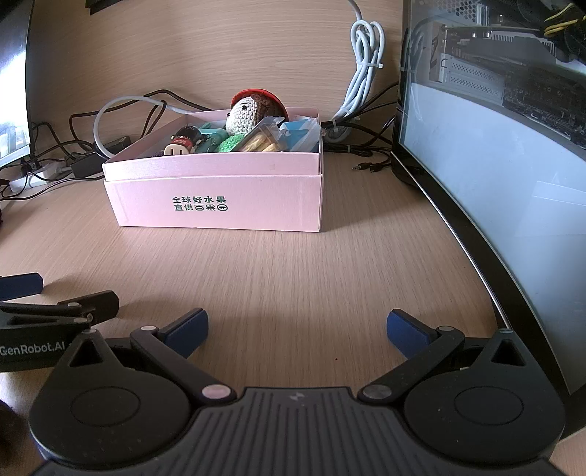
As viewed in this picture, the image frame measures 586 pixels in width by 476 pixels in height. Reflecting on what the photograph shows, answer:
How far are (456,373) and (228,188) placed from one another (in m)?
0.197

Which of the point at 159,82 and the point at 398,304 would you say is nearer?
the point at 398,304

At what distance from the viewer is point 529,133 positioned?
0.355ft

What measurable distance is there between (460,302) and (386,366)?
3.01 inches

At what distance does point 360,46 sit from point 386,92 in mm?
90

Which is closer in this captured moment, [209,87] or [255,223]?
[255,223]

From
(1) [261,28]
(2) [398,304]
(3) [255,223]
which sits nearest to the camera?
(2) [398,304]

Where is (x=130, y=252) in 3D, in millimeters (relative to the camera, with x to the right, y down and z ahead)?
(-149, -1, 212)

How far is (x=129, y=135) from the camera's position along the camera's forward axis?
41.3 cm

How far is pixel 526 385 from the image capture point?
0.164ft

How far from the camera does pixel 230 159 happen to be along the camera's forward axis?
0.637 ft

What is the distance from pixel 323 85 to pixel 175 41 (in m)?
0.248

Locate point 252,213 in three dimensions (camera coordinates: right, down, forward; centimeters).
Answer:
(-3.9, -3.2, 22.4)

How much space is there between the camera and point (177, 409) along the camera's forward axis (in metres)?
0.051

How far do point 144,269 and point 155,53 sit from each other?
14.64 inches

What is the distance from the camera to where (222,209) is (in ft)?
0.737

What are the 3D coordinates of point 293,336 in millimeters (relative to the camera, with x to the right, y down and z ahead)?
(-5, 47, 155)

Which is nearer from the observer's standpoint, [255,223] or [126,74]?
[255,223]

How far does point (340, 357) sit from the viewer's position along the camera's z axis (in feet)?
0.475

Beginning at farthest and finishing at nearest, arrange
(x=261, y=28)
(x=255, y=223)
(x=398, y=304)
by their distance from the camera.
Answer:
(x=261, y=28) → (x=255, y=223) → (x=398, y=304)

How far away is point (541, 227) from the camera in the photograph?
0.345 feet

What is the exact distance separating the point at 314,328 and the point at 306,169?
111 millimetres

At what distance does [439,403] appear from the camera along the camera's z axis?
52 mm
